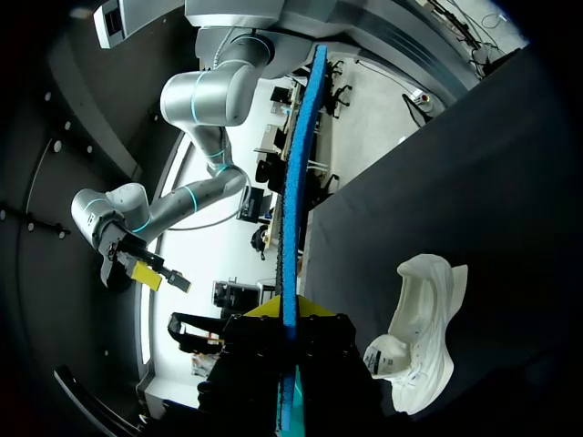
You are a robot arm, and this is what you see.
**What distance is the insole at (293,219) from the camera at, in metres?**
0.080 m

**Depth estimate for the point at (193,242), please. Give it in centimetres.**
288.2 cm

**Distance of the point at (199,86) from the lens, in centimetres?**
24.9 cm

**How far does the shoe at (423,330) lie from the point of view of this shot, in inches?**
6.8 in

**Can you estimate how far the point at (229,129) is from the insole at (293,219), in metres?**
4.019 m

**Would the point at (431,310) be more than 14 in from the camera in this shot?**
nope

